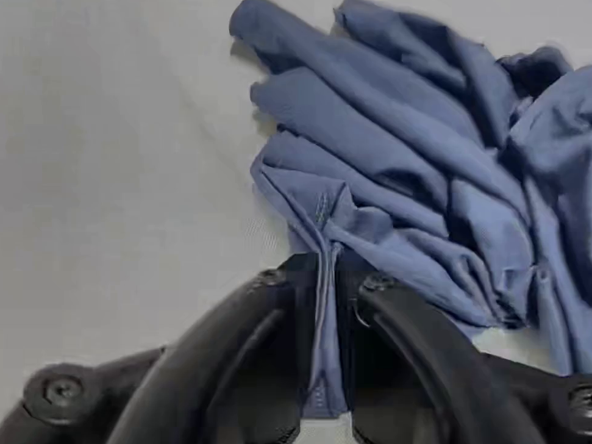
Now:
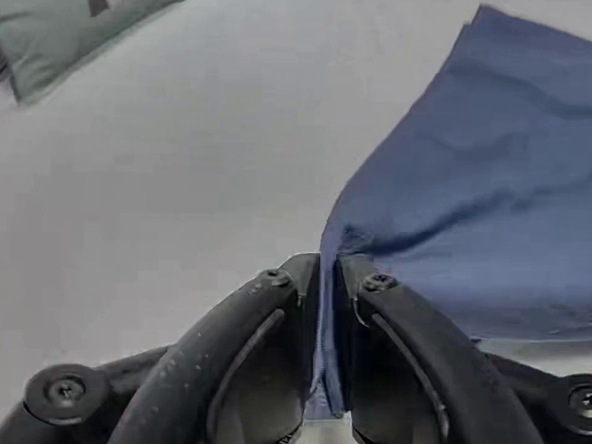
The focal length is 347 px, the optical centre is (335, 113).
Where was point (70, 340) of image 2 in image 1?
out of view
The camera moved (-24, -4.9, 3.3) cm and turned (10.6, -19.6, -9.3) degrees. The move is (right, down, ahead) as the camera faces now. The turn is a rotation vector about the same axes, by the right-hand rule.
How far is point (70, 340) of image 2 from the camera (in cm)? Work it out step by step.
Match in image 1: out of view, so can't triangulate
Estimated depth ≈ 12.8 cm
